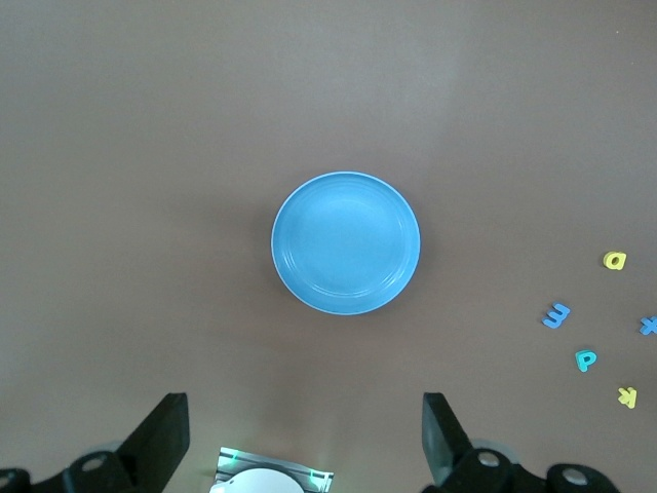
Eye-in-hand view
(1) How wide must the gripper open to fit around the blue plate at <345, 235>?
A: 20 cm
B: 31 cm
Solution: A
(2) Let me know the depth of the blue plate at <345, 235>.
A: 54 cm
B: 29 cm
C: 15 cm
D: 103 cm
Solution: A
